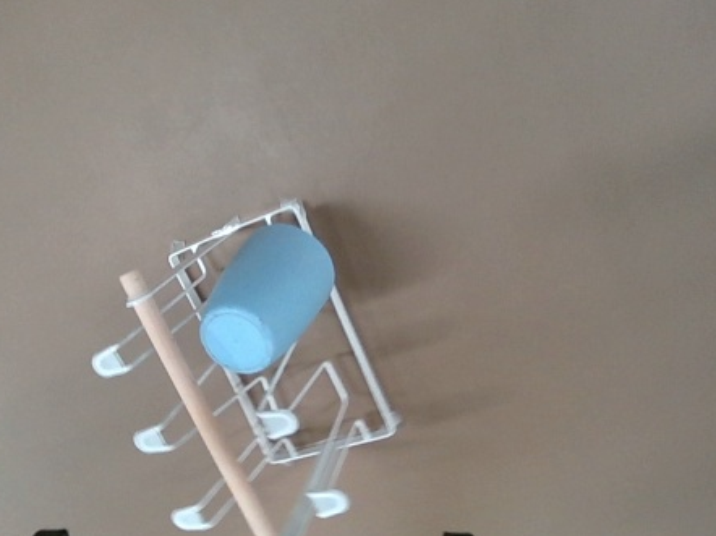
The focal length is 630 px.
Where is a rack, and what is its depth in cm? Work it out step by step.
Position in the image: (316, 405)
Endpoints: (142, 453), (365, 352)
Apparent span = √((365 − 142)² + (453 − 352)²) = 245 px
True span ≈ 21.1 cm
Depth = focal length × true span ÷ apparent span = 630 × 21.1 ÷ 245 = 54.3 cm
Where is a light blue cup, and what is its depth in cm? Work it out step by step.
Position in the image: (274, 289)
Endpoints: (226, 271), (305, 328)
Apparent span = √((305 − 226)² + (328 − 271)²) = 97 px
True span ≈ 6.6 cm
Depth = focal length × true span ÷ apparent span = 630 × 6.6 ÷ 97 = 42.9 cm
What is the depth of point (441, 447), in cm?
57.9
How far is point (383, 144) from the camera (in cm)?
48.9
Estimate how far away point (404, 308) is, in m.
0.536
